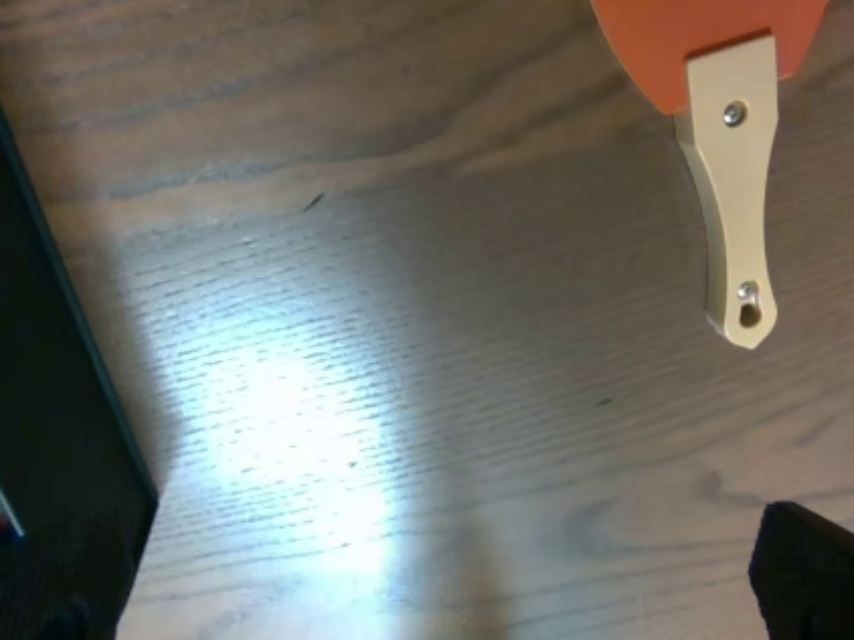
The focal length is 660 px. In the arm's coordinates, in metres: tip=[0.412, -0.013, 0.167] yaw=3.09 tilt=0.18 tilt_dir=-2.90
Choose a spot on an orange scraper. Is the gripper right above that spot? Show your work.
Orange scraper: pixel (709, 15)
Where the gripper would land: (361, 237)
Error right in the picture ~ 0.123 m
Error up in the picture ~ 0.080 m
Picture right, in the arm's axes = (cos(yaw), sin(yaw)) = (cos(3.09), sin(3.09)) = (-0.999, 0.052)
Picture up, in the arm's axes = (-sin(yaw), cos(yaw)) = (-0.052, -0.999)
Move = error right * picture right + error up * picture up = 0.123 * (-0.999, 0.052) + 0.080 * (-0.052, -0.999) = (-0.127, -0.074) m
Target = tip + move = (0.412, -0.013) + (-0.127, -0.074) = (0.285, -0.087) m
Length of the move = sqrt((-0.127)**2 + (-0.074)**2) = 0.147 m
Lined up (within 0.02 m)? 0.147 >= 0.02, so no
